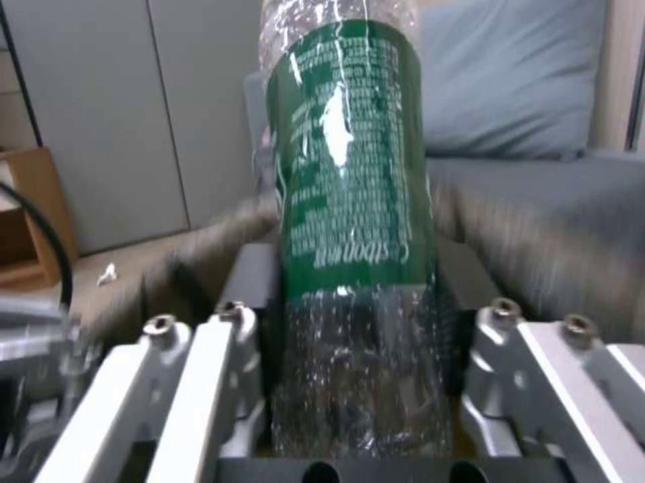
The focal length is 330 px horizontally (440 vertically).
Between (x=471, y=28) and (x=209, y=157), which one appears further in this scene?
(x=209, y=157)

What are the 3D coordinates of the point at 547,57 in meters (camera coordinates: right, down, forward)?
(0.536, -0.330, 0.771)

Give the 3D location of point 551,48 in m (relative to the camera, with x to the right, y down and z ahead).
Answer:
(0.545, -0.346, 0.771)

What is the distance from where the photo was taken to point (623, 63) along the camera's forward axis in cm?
77.0

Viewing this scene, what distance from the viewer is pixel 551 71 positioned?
0.762m

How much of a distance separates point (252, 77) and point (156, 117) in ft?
1.690

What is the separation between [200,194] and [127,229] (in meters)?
0.379

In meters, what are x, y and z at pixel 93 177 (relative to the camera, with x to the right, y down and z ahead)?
(-1.084, -0.229, 1.539)

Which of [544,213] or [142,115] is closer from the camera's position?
[544,213]

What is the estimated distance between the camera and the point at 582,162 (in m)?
0.712

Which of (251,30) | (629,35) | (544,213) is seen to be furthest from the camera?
(251,30)

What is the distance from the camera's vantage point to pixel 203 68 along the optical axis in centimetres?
159.4

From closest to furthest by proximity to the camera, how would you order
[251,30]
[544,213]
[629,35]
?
[544,213] < [629,35] < [251,30]

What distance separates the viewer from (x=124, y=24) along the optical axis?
150.6 cm

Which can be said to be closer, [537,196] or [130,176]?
[537,196]

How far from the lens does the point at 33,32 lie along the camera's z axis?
136.5 cm

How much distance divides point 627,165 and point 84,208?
6.433 feet

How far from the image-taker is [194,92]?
163.3cm

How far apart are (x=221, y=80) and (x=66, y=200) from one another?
824 millimetres

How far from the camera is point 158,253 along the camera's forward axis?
1.571m

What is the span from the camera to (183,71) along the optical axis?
1.608 m

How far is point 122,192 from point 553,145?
1750 millimetres

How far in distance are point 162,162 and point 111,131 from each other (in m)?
0.243
